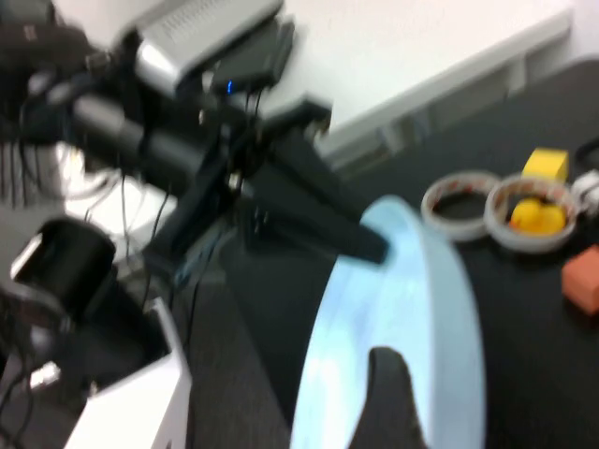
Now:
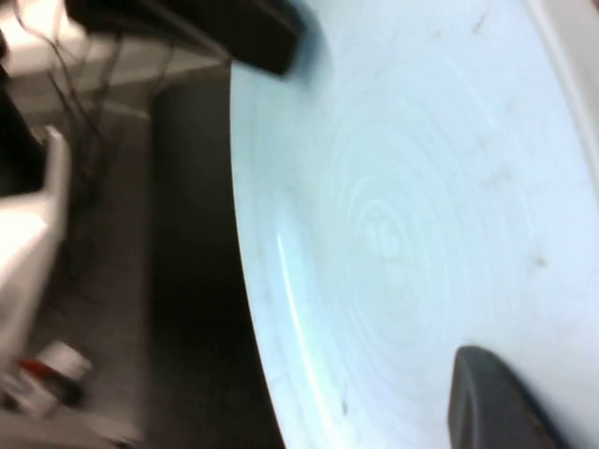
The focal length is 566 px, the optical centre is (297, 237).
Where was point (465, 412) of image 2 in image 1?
on the gripper
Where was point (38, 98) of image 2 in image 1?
[137, 282]
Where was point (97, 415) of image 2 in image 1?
out of view
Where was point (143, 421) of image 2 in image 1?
out of view
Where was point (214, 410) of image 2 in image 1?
out of view
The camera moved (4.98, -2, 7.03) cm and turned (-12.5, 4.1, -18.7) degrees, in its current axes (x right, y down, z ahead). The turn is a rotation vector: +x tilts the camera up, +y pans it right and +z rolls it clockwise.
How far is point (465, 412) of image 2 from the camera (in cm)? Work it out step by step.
Same point in image 1: it moves with the camera, so can't triangulate
Depth by eye ≈ 10.3 cm
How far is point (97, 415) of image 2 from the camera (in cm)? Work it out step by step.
Same point in image 1: out of view, so can't triangulate
Depth by eye ≈ 44.6 cm
